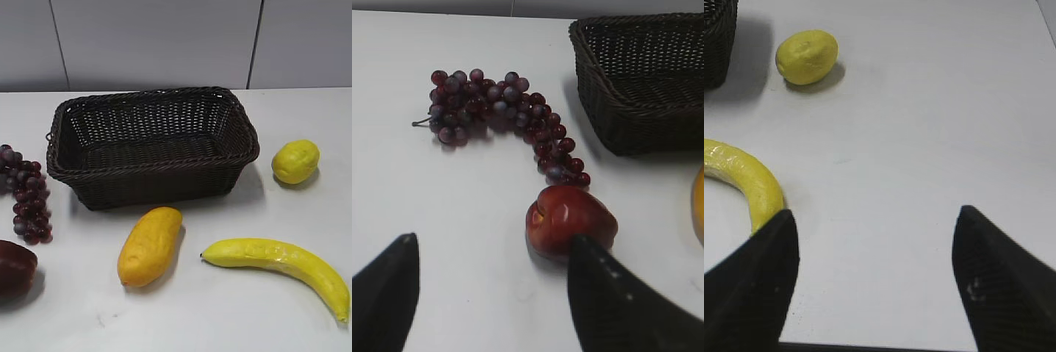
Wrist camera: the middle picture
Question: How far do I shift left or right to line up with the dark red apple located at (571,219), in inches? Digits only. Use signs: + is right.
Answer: +2.8

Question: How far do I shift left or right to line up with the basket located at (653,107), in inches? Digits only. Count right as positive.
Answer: +6.6

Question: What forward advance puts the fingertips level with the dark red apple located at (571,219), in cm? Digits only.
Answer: 18.8

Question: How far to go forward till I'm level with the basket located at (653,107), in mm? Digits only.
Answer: 275

